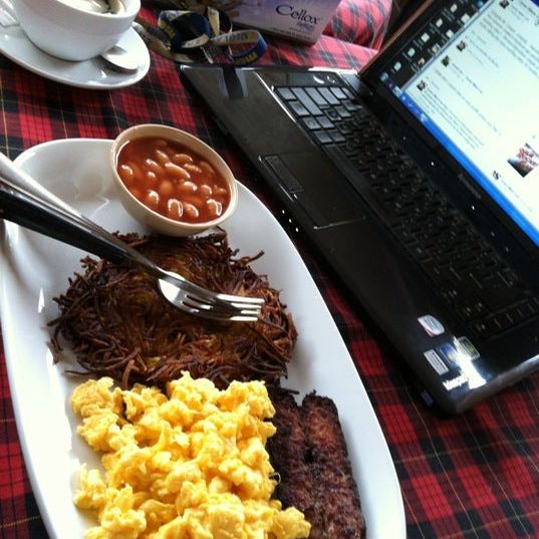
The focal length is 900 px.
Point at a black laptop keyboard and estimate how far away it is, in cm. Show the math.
Location: (416, 211)
Edges: (303, 88), (518, 323)
Apparent size = √((518 - 303)² + (323 - 88)²) = 319 px
Actual size ≈ 25.3 cm
Depth = focal length × actual size / apparent size = 900 × 25.3 / 319 = 71.4 cm
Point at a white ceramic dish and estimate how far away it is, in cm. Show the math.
Location: (190, 146)
Edges: (116, 137), (224, 222)
Apparent size = √((224 - 116)² + (222 - 137)²) = 137 px
Actual size ≈ 9.1 cm
Depth = focal length × actual size / apparent size = 900 × 9.1 / 137 = 59.8 cm
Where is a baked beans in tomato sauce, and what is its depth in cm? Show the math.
Location: (173, 180)
Edges: (119, 152), (225, 209)
Apparent size = √((225 - 119)² + (209 - 152)²) = 120 px
Actual size ≈ 8.1 cm
Depth = focal length × actual size / apparent size = 900 × 8.1 / 120 = 60.8 cm
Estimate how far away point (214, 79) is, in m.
0.737
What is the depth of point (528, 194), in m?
0.696
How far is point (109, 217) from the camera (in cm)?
60.7
